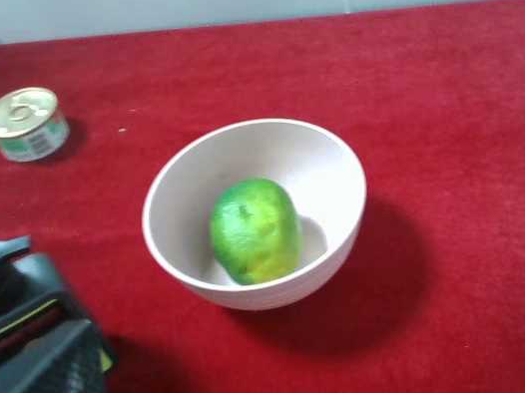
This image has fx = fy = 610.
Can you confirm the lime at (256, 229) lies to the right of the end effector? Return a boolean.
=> False
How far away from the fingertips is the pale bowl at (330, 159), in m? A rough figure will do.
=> Approx. 0.33 m.
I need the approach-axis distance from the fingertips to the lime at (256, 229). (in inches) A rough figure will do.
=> Approx. 11 in.
